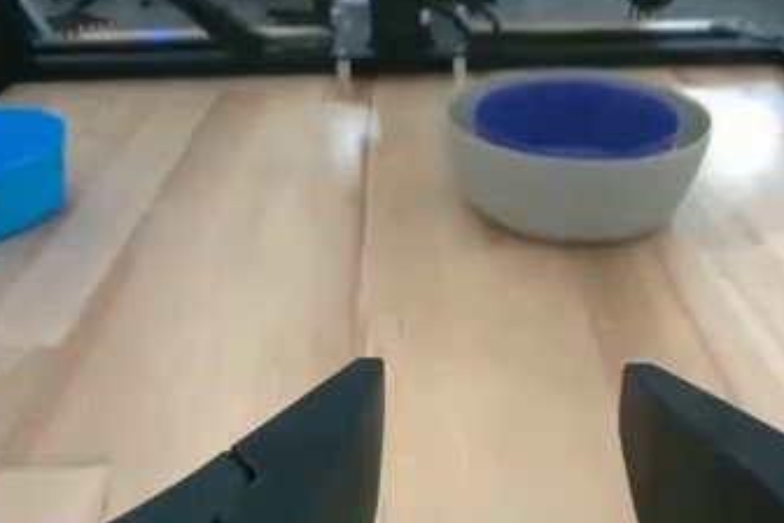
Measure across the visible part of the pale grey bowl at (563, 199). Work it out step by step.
Real size ≈ 14.4 cm
Edge pixels: (451, 157), (701, 157)
Size in the image = 701 - 451 = 250 px
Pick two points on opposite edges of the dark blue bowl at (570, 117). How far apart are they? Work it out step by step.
Real size ≈ 12.9 cm
Edge pixels: (474, 119), (677, 119)
Size in the image = 677 - 474 = 203 px
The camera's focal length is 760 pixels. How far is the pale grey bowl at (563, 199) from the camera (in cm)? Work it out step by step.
Distance = focal length · real size / size in the image = 760 · 14.4 / 250 = 43.8 cm
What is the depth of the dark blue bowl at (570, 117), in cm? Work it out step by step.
Distance = focal length · real size / size in the image = 760 · 12.9 / 203 = 48.3 cm
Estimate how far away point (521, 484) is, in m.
0.303
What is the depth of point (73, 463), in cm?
30.6
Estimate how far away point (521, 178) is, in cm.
42.7
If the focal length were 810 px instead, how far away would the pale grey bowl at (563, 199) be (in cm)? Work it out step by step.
Distance = focal length · real size / size in the image = 810 · 14.4 / 250 = 46.7 cm
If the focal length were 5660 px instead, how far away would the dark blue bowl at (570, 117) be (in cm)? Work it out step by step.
Distance = focal length · real size / size in the image = 5660 · 12.9 / 203 = 359.7 cm
